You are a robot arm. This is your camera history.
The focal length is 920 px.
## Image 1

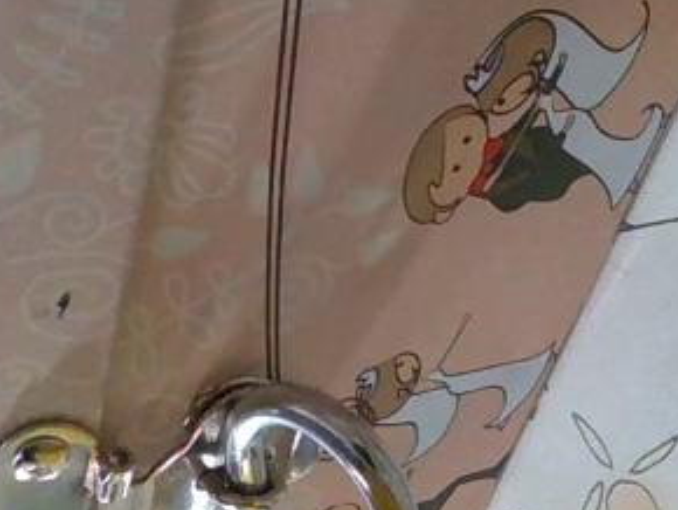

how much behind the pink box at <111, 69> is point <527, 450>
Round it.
7 cm.
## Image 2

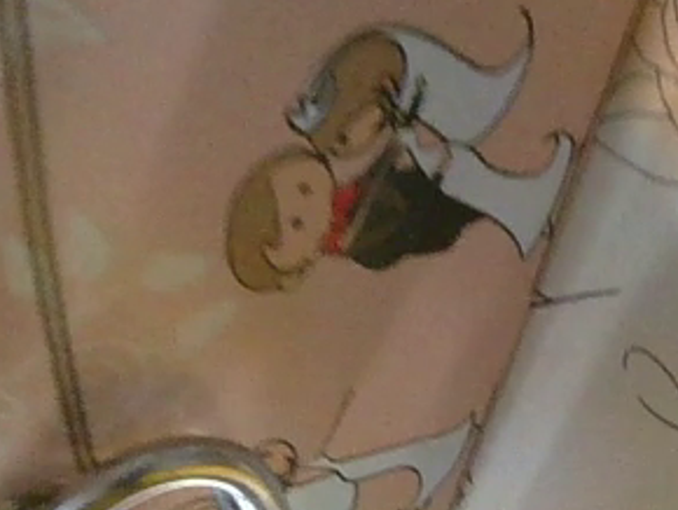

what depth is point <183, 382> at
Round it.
9 cm.
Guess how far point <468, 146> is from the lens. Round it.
9 cm.
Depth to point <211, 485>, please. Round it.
9 cm.
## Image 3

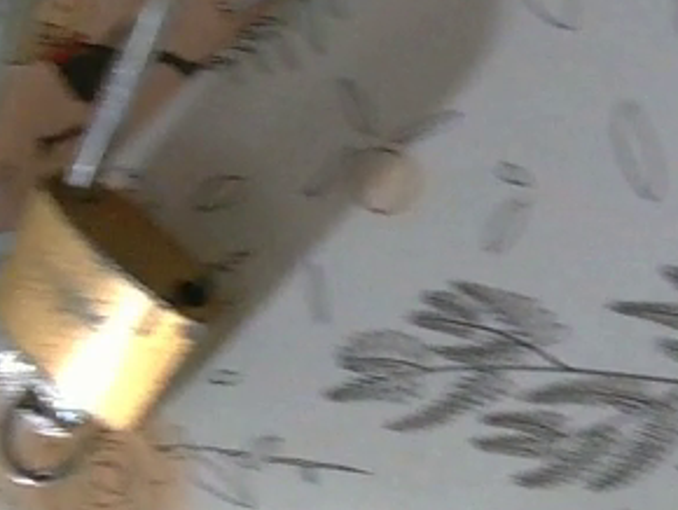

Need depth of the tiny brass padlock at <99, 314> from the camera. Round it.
12 cm.
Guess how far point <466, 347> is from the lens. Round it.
12 cm.
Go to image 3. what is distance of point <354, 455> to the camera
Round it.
13 cm.
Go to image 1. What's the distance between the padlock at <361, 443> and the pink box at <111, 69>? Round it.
4 cm.
